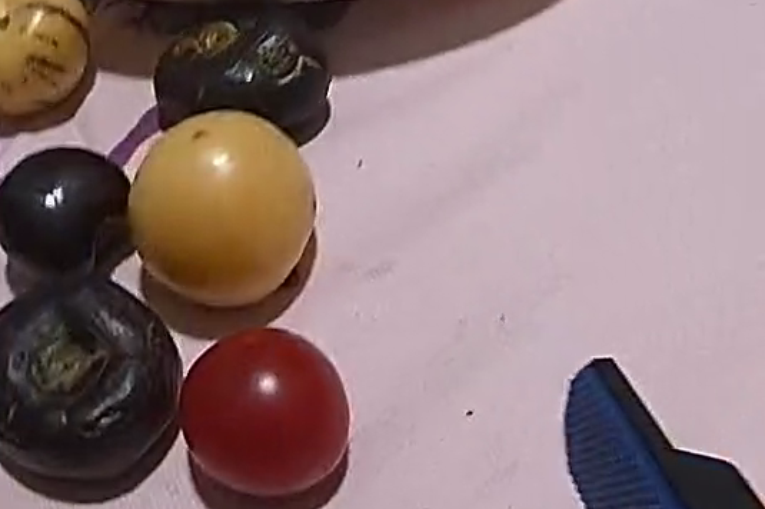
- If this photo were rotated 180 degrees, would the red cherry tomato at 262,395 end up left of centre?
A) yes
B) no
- B) no
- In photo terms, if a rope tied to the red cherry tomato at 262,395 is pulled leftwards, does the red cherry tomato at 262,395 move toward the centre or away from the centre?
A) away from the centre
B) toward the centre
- A) away from the centre
